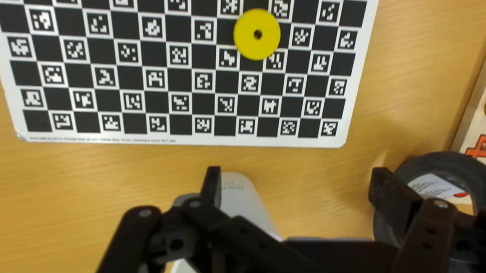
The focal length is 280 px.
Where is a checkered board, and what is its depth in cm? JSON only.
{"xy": [127, 71], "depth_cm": 22.8}
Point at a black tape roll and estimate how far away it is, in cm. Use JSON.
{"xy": [451, 165], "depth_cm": 24.9}
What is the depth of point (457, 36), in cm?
25.4
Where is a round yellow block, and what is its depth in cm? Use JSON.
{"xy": [257, 27], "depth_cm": 21.4}
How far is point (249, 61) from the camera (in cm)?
23.4
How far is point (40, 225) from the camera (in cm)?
28.2
